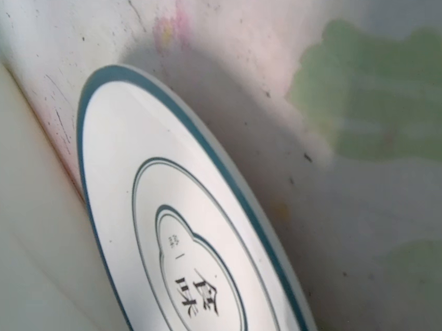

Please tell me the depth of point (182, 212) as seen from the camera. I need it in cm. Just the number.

14.6

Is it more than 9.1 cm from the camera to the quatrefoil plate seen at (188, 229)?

yes

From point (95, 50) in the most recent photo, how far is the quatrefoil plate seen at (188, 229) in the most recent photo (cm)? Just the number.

10.6

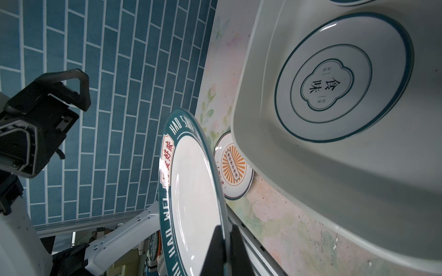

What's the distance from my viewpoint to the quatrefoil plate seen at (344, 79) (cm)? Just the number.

23.4

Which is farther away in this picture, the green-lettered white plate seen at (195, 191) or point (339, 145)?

point (339, 145)

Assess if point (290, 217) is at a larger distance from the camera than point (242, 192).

no

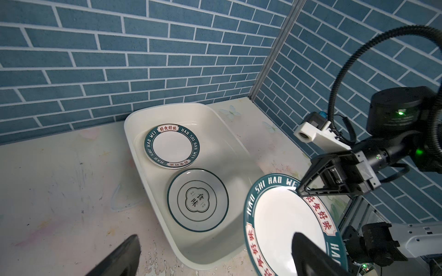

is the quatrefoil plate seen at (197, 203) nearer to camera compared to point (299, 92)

yes

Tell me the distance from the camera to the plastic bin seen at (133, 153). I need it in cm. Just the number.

39.6

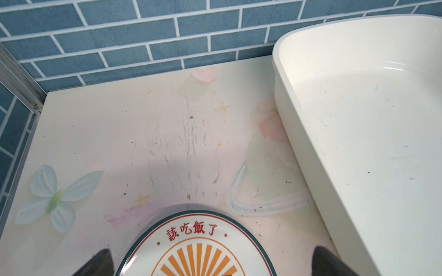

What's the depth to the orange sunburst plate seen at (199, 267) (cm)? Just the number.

23.5

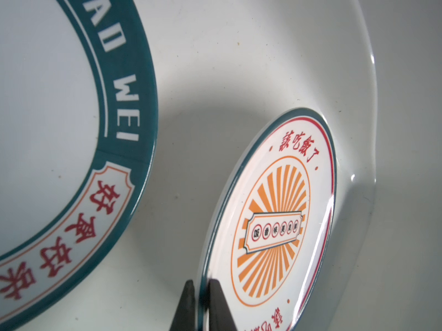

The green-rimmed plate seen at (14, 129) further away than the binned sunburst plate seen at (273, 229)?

no

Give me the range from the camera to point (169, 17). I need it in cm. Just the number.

10.3

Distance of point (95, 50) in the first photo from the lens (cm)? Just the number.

20.1

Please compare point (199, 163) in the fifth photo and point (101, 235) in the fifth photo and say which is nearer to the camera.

point (101, 235) in the fifth photo

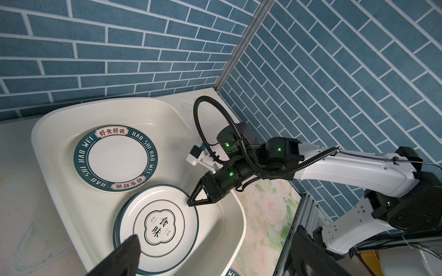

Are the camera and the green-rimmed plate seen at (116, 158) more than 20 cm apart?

yes

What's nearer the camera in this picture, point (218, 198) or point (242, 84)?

point (218, 198)

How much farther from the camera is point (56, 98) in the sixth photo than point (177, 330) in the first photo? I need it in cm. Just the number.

20.9

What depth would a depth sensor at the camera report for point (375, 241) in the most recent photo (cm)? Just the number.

68.0

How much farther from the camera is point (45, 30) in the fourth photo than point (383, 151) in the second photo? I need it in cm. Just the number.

13.3

